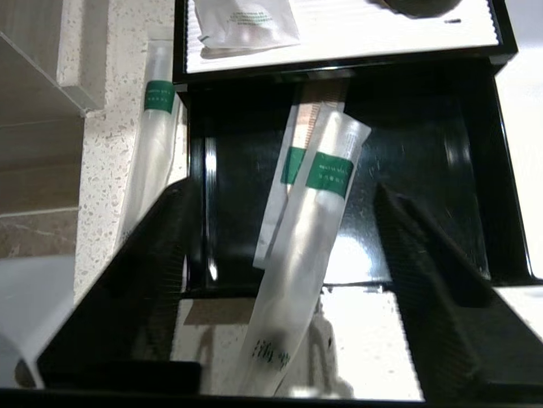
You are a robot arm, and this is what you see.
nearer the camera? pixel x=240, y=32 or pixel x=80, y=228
Pixel x=240, y=32.

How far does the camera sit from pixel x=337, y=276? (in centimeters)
The camera is 25.9 cm from pixel x=337, y=276.

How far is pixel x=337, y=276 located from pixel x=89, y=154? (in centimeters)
About 22.6 cm.

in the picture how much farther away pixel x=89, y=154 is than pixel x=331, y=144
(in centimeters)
Looks like 4.6 cm.

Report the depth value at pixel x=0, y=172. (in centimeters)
Somewhere near 41.5 cm.

